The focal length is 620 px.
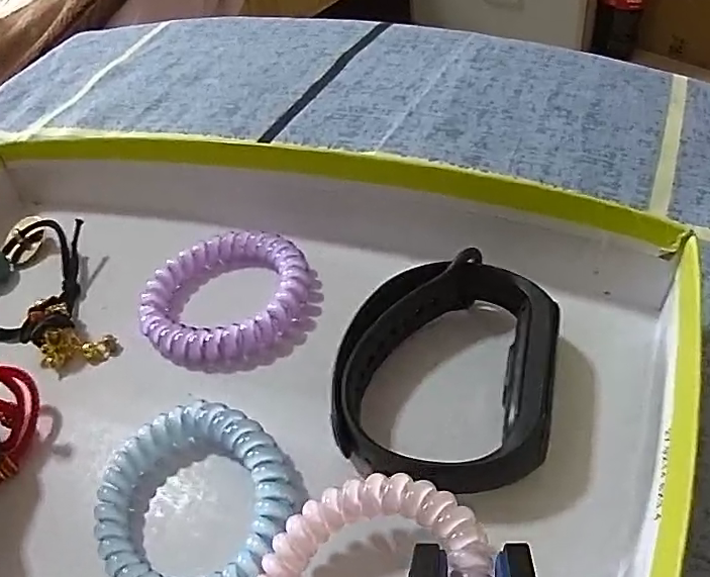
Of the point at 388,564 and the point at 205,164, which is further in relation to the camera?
the point at 205,164

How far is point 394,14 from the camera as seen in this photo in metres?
1.30

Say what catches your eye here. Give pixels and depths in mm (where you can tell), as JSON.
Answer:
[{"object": "black wristband", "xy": [450, 358], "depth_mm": 164}, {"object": "pink spiral hair tie", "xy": [329, 570]}, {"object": "red-and-gold cord bracelet", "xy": [6, 408]}, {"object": "blue spiral tie", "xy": [198, 509]}, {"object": "purple spiral tie", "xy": [228, 302]}]

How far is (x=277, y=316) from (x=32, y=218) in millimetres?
146

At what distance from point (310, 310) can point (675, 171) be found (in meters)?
0.14

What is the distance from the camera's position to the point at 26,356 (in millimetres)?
189

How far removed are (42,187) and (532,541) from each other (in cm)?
23.4

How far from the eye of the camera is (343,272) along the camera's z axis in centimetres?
19.1

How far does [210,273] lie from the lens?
19.8 centimetres

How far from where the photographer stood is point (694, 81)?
25.8 cm

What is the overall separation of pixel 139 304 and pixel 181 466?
2.26 inches

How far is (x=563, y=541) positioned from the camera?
0.412 ft

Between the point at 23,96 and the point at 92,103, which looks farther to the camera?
the point at 23,96

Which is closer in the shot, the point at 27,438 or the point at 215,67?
the point at 27,438

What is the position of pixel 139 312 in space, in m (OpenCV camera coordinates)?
(-0.066, 0.005, 0.184)

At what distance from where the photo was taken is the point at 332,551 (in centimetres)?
13.1

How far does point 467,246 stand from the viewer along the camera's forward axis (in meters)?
0.18

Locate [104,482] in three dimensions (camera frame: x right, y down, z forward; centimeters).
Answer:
(-6.5, 4.6, 14.4)
